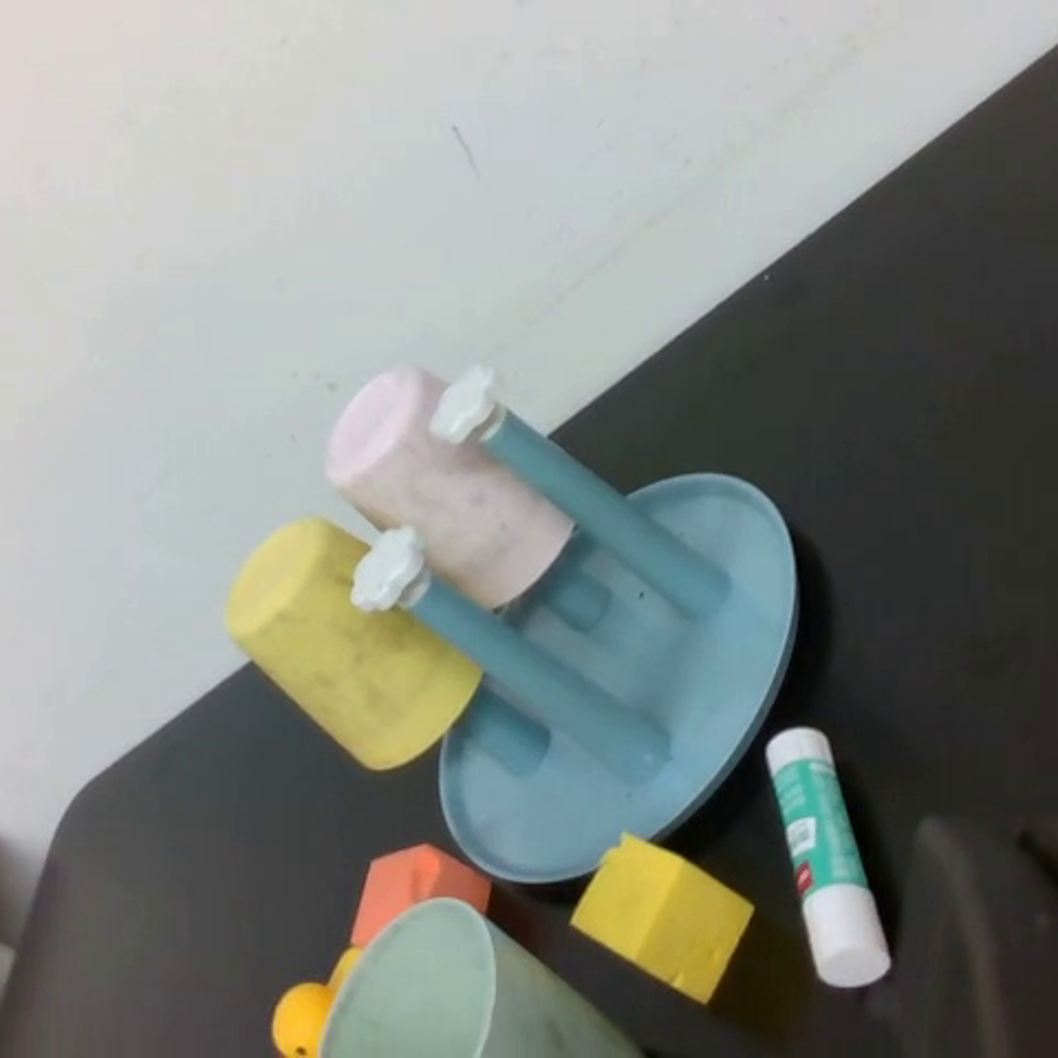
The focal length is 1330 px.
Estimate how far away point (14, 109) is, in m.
0.493
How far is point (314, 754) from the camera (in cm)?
58.3
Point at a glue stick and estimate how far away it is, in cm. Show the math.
Location: (823, 851)
Opposite edges: (792, 868), (857, 849)
Span in the image = sqrt((857 - 792)^2 + (868 - 849)^2) = 68 px
True span: about 1.7 cm
Distance from the camera = focal length * true span / span in the image = 1330 * 1.7 / 68 = 33.2 cm
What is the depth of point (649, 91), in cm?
50.1
